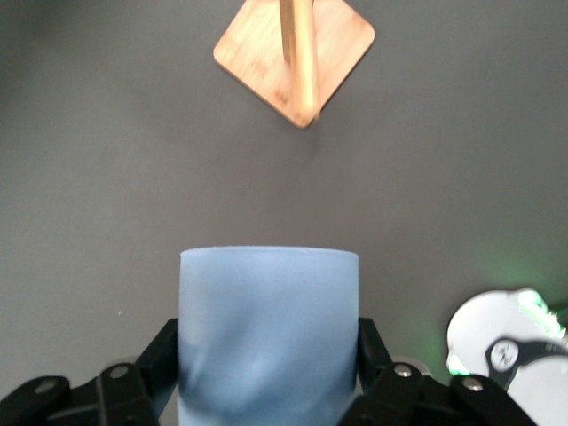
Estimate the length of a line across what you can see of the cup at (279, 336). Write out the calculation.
True size ≈ 6.5 cm
Edges: (179, 336), (357, 336)
Size in pixels = 357 - 179 = 178 px
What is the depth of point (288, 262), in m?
0.11
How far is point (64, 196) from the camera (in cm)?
52.5
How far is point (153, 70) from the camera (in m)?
0.48
